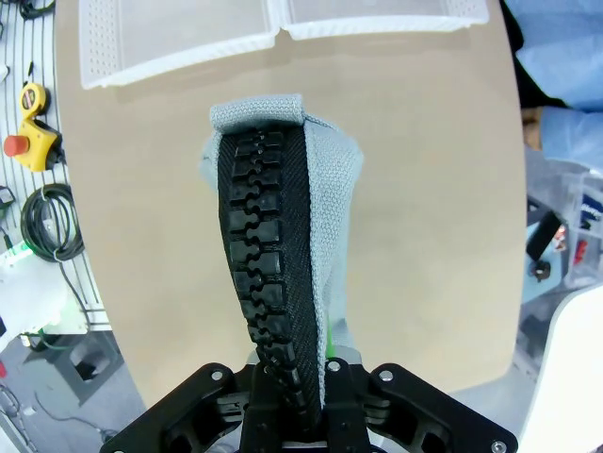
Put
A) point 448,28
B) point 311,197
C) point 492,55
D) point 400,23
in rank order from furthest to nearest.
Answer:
point 492,55 > point 448,28 > point 400,23 > point 311,197

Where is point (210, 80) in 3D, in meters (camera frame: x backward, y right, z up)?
(-0.354, -0.104, 0.173)

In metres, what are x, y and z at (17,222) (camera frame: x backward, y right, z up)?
(-0.535, -0.591, 0.023)

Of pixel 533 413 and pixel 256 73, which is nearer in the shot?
pixel 256 73

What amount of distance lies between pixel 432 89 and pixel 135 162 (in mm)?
365

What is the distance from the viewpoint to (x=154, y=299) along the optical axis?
425 mm

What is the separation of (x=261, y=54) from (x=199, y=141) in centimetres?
12.2

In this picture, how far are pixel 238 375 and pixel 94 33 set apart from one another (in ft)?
1.278

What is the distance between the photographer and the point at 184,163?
379 mm

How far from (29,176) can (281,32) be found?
553 millimetres

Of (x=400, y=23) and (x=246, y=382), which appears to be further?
(x=400, y=23)

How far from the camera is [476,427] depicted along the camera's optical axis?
0.074m

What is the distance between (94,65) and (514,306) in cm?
62.2

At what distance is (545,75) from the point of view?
36.4 cm

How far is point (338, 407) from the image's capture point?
3.28 inches

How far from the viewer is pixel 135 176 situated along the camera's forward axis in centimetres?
38.3

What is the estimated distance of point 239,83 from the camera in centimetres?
35.5

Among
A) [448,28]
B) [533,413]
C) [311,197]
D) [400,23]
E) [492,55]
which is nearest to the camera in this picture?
[311,197]

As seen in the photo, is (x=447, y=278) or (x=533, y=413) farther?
(x=533, y=413)

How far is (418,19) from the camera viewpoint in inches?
10.51

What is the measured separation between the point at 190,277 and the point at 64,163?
1.145 feet

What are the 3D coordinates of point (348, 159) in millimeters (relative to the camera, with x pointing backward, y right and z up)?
(-104, 14, 23)

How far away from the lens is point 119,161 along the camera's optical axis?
0.379 m
